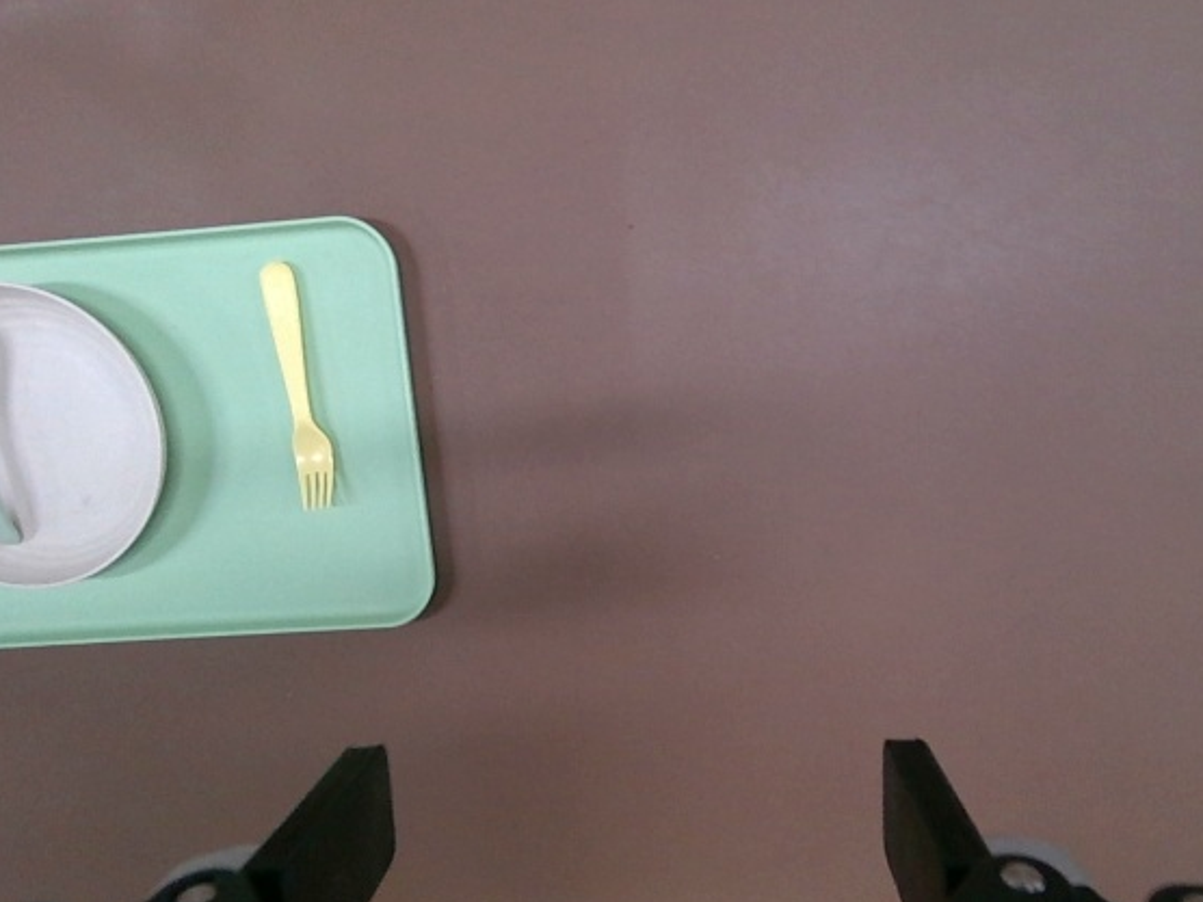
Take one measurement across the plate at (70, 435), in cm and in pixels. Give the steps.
Physical size: about 17.9 cm
Edge pixels: (81, 308), (81, 578)
Size in pixels = 578 - 308 = 270 px
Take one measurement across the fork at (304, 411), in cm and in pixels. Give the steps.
Physical size: about 15.9 cm
Edge pixels: (275, 260), (323, 506)
Size in pixels = sqrt((323 - 275)^2 + (506 - 260)^2) = 251 px
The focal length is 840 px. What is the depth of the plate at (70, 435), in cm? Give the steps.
Depth = focal length * physical size / size in pixels = 840 * 17.9 / 270 = 55.7 cm
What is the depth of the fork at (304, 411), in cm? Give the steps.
Depth = focal length * physical size / size in pixels = 840 * 15.9 / 251 = 53.2 cm
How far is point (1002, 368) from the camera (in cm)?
51.3
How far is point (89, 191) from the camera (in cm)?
52.6
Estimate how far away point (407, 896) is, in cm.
59.6
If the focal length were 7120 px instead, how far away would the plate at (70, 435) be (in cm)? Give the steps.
Depth = focal length * physical size / size in pixels = 7120 * 17.9 / 270 = 472.0 cm
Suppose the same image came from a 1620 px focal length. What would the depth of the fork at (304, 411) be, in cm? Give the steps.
Depth = focal length * physical size / size in pixels = 1620 * 15.9 / 251 = 102.6 cm
